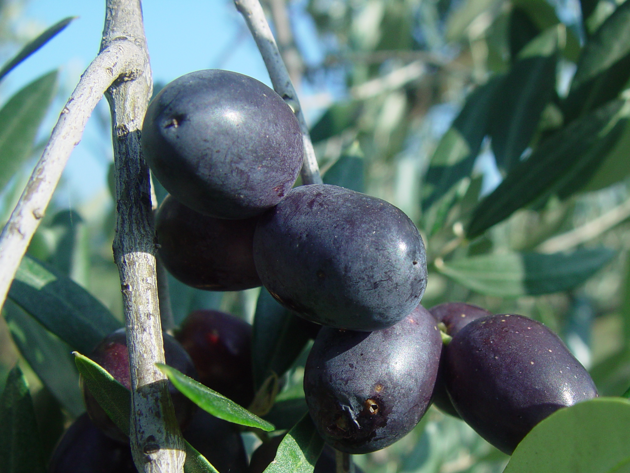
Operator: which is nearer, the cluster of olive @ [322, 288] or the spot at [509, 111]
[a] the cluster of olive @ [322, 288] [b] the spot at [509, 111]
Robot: a
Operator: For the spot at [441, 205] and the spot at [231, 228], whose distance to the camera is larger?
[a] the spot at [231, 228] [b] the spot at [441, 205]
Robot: b
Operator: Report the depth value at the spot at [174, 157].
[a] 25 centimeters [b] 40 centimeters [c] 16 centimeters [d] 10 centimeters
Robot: d
